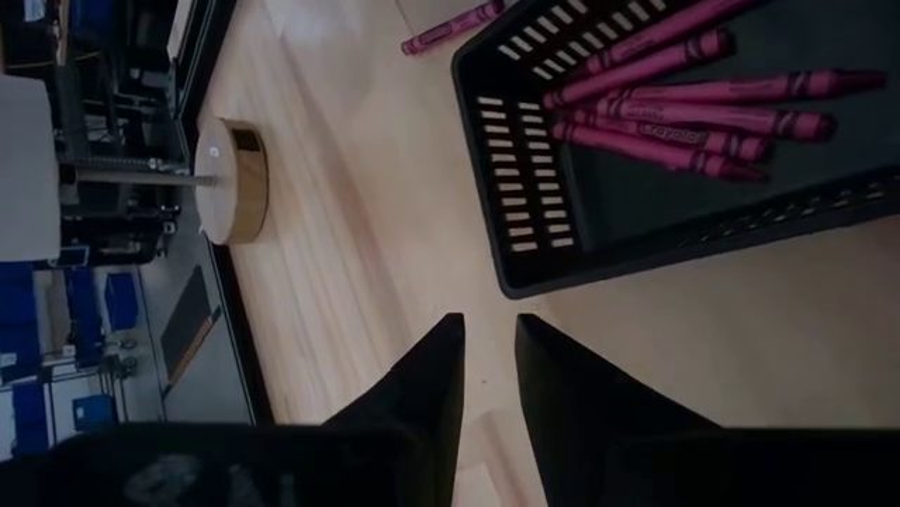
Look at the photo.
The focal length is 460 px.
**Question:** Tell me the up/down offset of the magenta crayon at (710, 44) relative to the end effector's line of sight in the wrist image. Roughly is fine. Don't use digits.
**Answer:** up seven centimetres

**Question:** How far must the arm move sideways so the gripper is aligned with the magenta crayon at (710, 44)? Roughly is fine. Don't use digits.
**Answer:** right nine centimetres

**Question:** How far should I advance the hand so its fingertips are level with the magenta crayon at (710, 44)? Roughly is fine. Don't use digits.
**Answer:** nine centimetres

